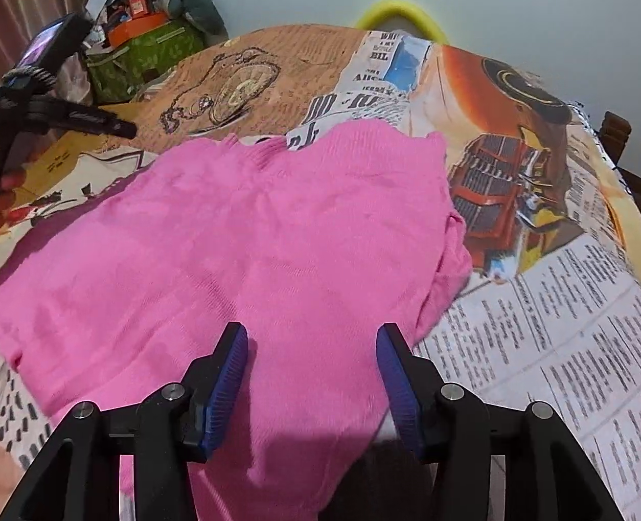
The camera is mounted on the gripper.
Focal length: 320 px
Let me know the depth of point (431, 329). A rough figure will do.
5 inches
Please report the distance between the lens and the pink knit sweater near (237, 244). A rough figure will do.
6 inches
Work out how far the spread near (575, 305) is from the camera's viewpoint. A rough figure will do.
5 inches
